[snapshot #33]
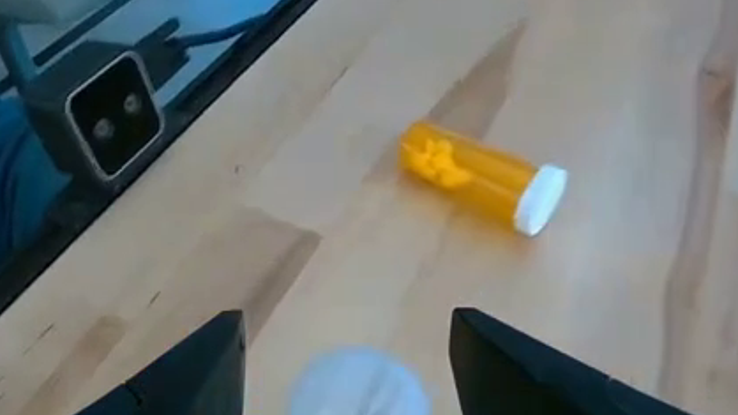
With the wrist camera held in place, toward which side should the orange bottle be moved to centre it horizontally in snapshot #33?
Left.
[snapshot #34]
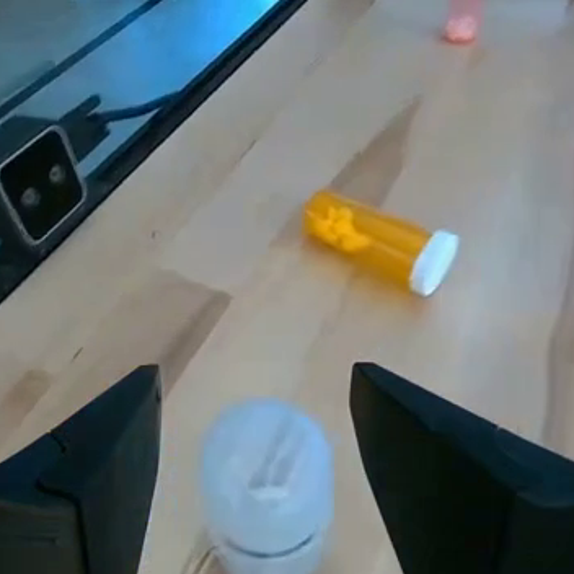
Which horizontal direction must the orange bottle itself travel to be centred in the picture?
Left.
